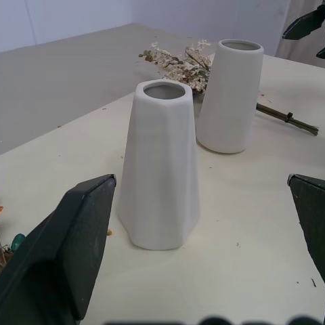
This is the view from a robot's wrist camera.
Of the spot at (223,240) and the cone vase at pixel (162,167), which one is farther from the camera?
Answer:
Farther: the spot at (223,240)
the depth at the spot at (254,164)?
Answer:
It's roughly 35.2 cm from the lens.
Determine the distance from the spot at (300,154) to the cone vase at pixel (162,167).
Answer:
Somewhere around 26.9 cm.
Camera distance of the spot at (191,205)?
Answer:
Looks like 23.9 cm.
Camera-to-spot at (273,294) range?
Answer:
Around 21.9 cm.
